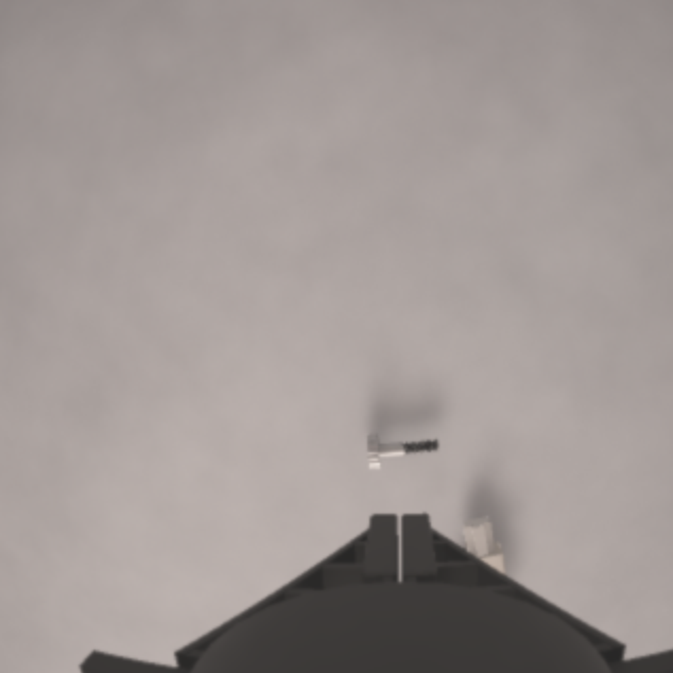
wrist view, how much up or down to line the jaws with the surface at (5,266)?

3.1in up

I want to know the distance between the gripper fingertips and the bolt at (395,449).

approx. 3.5in

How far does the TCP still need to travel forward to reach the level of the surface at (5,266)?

approx. 3.8in

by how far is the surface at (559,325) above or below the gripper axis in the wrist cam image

2.0in up

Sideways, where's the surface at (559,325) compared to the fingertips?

2.7in to the right

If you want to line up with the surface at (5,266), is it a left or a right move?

left

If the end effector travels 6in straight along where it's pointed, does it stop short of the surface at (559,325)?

no

